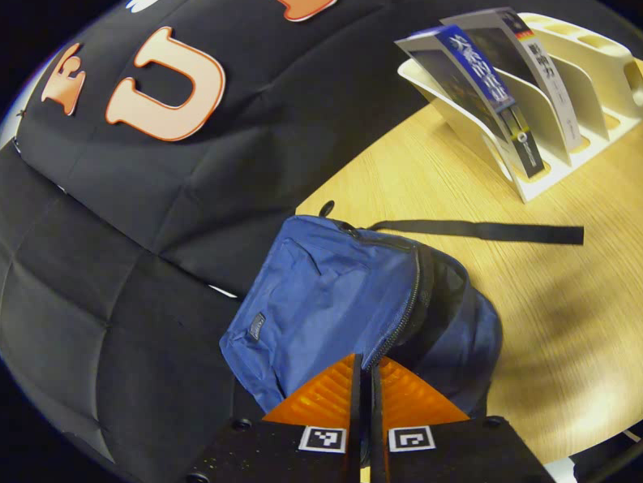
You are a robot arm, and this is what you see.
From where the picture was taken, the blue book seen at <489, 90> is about 0.176 meters away.
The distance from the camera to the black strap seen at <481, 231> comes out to 0.285 meters.
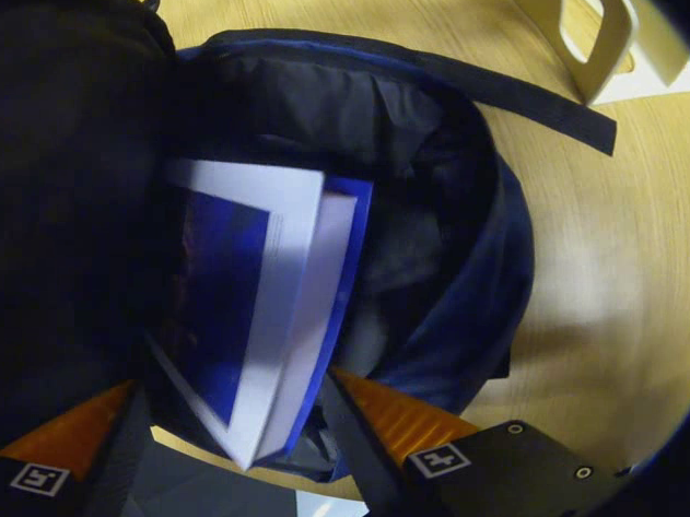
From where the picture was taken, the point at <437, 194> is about 0.198 meters away.
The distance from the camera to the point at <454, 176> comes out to 0.192 meters.
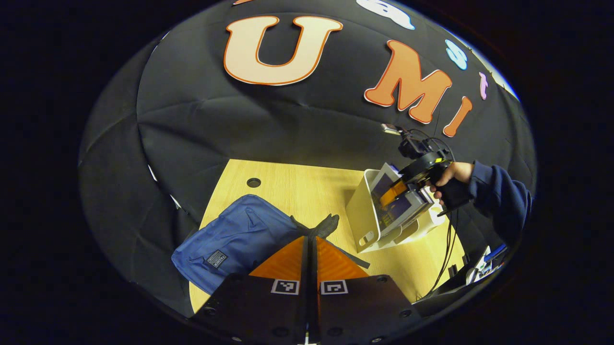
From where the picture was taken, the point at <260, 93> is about 0.417 meters away.
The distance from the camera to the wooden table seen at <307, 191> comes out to 0.613 meters.
